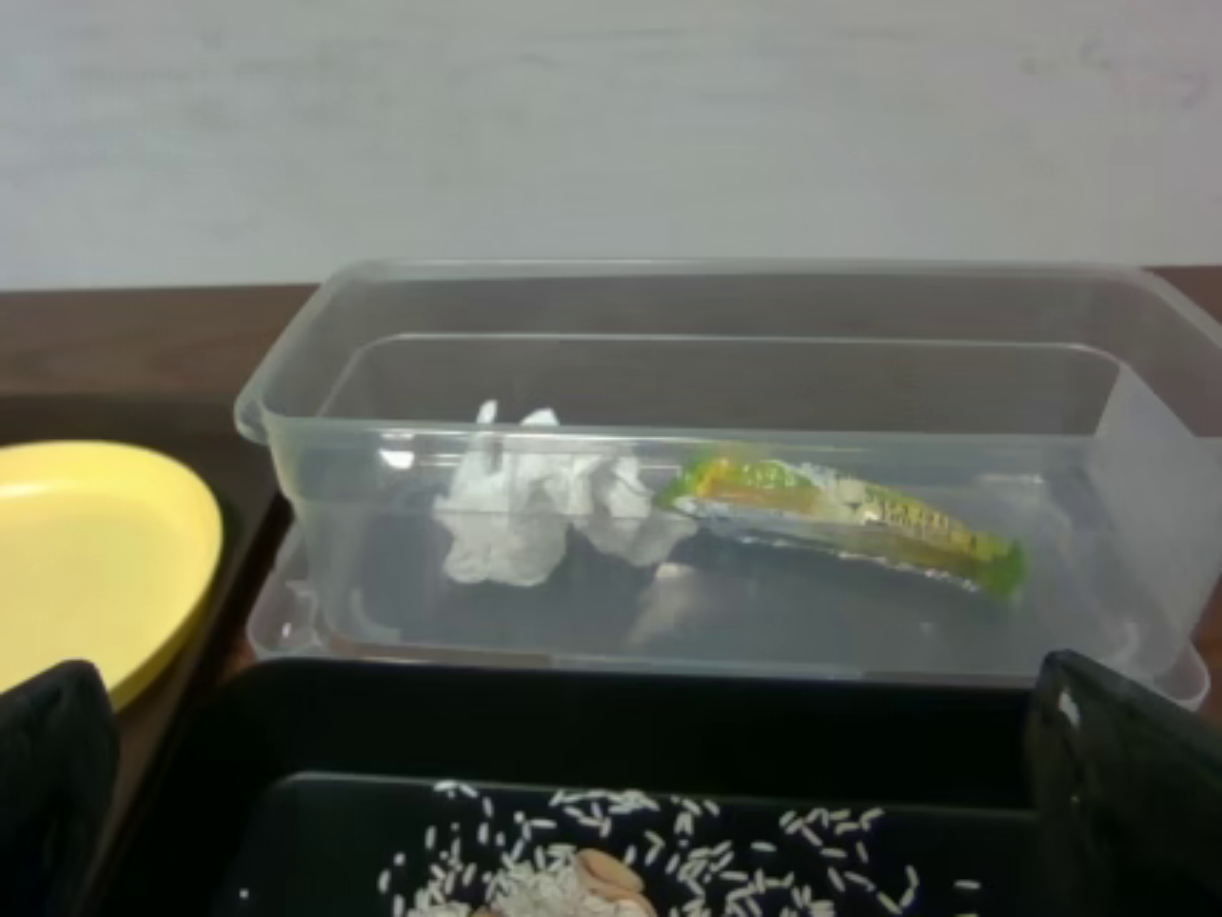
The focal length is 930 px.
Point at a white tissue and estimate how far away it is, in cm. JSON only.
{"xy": [523, 492], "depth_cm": 28.5}
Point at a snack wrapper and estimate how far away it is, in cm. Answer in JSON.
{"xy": [760, 501], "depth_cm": 28.2}
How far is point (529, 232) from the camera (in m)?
0.60
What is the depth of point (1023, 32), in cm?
53.2
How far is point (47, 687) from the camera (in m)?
0.09
